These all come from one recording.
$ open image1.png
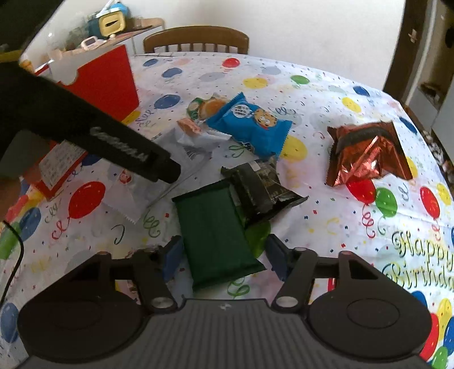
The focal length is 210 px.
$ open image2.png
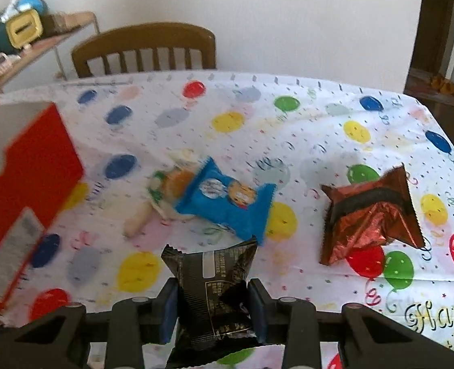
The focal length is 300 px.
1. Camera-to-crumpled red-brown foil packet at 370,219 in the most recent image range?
roughly 22.6 cm
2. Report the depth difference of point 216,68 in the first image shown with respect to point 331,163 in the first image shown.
roughly 18.3 cm
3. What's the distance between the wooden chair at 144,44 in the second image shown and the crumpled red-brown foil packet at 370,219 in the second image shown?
roughly 77.5 cm
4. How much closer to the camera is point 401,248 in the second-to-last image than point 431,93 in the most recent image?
188.7 cm
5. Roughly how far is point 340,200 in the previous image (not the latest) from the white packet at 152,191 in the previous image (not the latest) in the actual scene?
roughly 17.1 cm
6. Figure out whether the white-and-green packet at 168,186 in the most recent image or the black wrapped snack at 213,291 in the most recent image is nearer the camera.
the black wrapped snack
